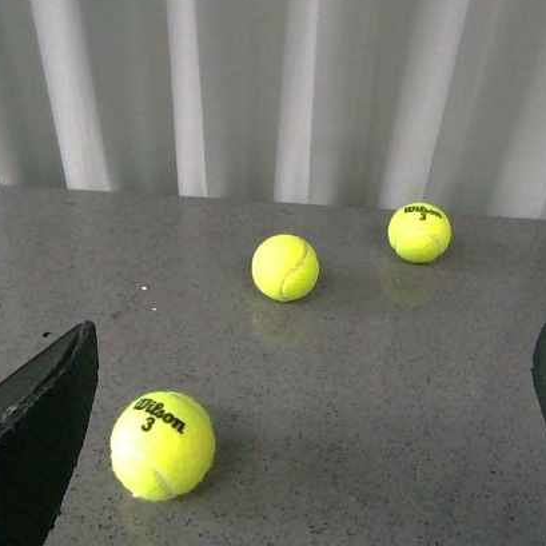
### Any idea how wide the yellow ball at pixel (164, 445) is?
Just about 2.6 in.

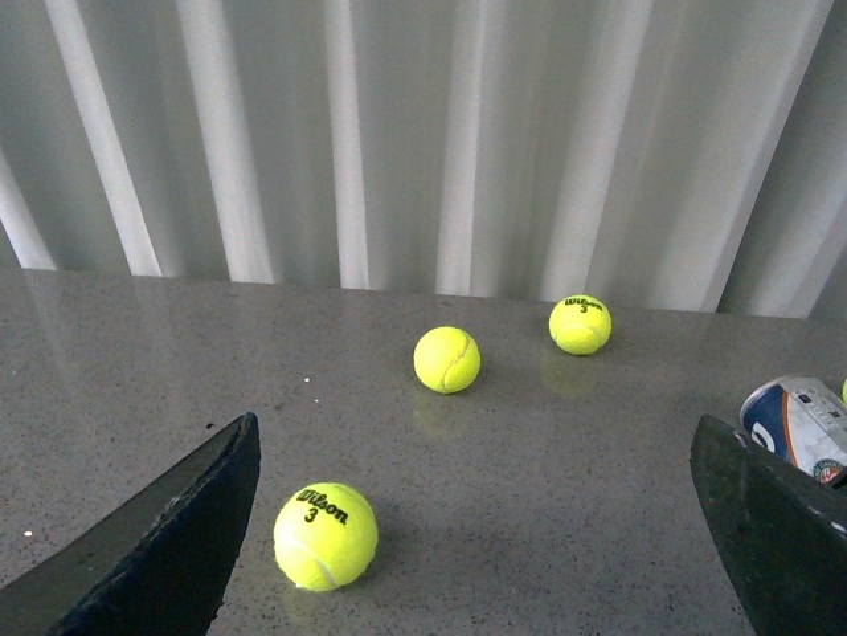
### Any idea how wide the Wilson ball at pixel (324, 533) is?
Just about 2.6 in.

